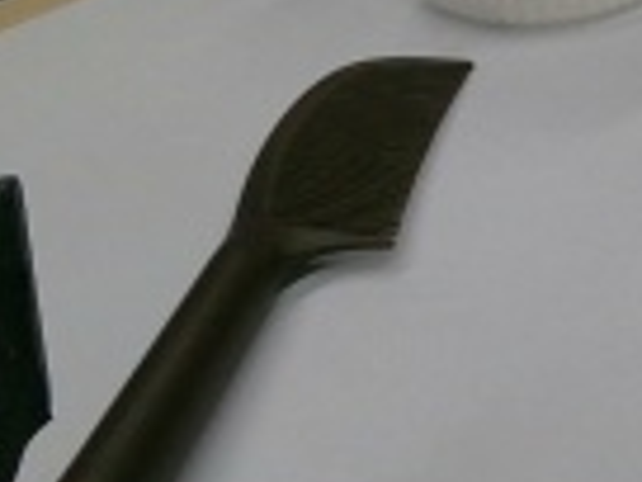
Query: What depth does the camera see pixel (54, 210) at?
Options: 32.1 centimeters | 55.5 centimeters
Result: 32.1 centimeters
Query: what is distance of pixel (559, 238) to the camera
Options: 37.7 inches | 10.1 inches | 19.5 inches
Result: 10.1 inches
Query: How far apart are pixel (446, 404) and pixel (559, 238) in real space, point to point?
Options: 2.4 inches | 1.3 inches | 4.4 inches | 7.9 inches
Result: 2.4 inches
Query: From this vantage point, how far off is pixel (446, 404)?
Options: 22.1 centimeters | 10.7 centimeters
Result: 22.1 centimeters
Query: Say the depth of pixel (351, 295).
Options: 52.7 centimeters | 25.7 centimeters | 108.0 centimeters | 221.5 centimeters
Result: 25.7 centimeters
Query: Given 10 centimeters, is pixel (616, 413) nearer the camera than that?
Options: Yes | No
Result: No
